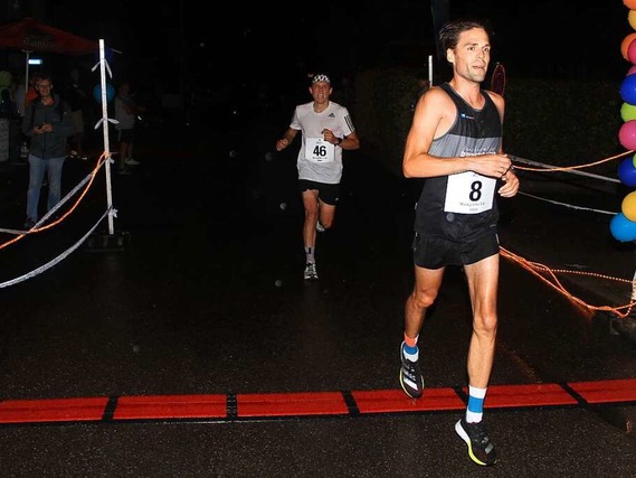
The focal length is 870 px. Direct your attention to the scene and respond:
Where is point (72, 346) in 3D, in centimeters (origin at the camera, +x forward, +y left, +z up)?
(649, 183, -80)

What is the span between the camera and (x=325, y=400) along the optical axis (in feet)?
17.7

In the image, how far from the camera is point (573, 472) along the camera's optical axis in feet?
14.4

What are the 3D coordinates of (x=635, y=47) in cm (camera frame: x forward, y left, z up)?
(622, -226, 136)

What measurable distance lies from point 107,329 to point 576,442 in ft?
12.5

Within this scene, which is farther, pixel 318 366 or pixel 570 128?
pixel 570 128

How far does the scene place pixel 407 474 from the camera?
14.4 feet

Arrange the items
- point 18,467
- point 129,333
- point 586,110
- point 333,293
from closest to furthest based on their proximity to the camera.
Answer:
point 18,467 < point 129,333 < point 333,293 < point 586,110

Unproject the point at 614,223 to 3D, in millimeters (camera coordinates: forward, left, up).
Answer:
(6663, -2260, 119)

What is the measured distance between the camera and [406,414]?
5148 millimetres

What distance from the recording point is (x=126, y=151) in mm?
20909

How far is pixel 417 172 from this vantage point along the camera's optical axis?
15.0 ft

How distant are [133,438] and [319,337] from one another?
7.59 ft

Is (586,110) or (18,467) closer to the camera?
(18,467)

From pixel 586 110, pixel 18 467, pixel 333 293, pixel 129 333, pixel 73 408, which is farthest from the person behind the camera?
pixel 586 110

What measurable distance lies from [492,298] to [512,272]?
187 inches

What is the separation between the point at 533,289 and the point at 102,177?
12.3 metres

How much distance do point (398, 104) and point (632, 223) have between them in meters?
13.1

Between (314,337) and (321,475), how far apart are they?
2476 millimetres

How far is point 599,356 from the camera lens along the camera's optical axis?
6.33 m

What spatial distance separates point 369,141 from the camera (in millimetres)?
26843

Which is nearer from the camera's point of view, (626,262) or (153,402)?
(153,402)

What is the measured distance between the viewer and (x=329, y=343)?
6.67 meters
